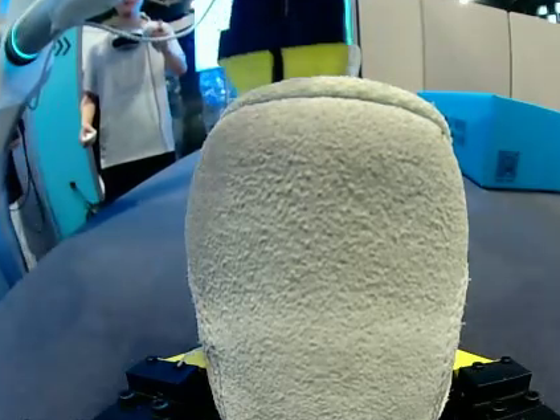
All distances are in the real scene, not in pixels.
The estimated distance from the spot at pixel (483, 47) to the spot at pixel (505, 163) is 2251 mm.
Given the spot at pixel (366, 400) and the spot at pixel (506, 54), the farther one from the lens is the spot at pixel (506, 54).
Measured from the camera, the spot at pixel (424, 403) is 49 mm away.
The distance from the camera to the spot at pixel (237, 66) is 86 mm.
Looking through the camera, the spot at pixel (483, 47) is about 1569 mm away.
The spot at pixel (487, 248) has a depth from the camera of 193 mm.
From the viewpoint of this photo, the spot at pixel (505, 163) is 303 mm away.
Measured in 3D, the distance from the spot at pixel (487, 248) to the spot at pixel (237, 66) is 237 mm.
